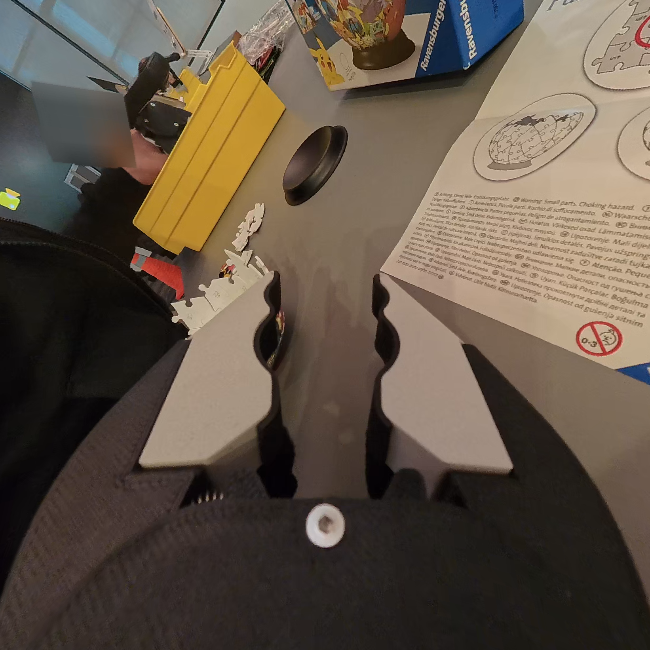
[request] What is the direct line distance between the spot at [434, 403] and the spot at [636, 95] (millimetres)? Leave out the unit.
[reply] 156
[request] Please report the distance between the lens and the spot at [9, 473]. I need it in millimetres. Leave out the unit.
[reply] 182
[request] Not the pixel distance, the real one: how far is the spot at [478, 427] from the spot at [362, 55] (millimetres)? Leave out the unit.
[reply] 296
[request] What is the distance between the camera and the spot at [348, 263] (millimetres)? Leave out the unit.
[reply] 222
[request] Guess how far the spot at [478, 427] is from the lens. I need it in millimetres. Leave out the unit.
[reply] 71
